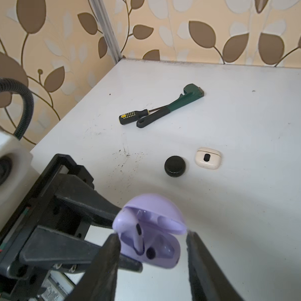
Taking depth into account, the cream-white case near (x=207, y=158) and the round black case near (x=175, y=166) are 7 centimeters apart.
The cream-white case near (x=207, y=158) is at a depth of 37 centimeters.
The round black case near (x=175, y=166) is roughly 5 centimeters across.
